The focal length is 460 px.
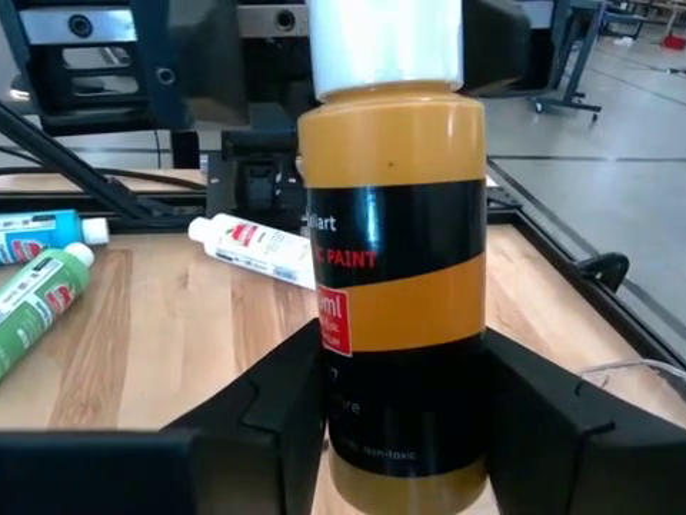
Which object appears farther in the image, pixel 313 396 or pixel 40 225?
pixel 40 225

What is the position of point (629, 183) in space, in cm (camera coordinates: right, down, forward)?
(201.6, -51.8, 320.6)

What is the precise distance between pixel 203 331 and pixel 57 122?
1.007 feet

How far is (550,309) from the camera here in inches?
20.25

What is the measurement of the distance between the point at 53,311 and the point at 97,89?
0.316 meters

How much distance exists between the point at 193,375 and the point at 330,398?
1.082 ft

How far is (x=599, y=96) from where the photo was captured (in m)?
5.009

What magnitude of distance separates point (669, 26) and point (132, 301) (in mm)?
7278

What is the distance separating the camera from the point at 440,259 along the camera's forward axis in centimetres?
7.9

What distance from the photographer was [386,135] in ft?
0.241

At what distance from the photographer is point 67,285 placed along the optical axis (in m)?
0.418

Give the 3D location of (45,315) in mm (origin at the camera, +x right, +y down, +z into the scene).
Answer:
(-249, 48, 391)

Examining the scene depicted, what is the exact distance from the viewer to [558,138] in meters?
3.846

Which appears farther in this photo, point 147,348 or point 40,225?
point 40,225

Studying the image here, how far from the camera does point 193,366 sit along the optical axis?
39.7 cm

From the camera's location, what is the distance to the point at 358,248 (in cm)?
7.9

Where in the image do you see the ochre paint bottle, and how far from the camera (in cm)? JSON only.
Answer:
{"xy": [388, 258], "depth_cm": 7.8}

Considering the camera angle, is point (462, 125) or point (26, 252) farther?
point (26, 252)
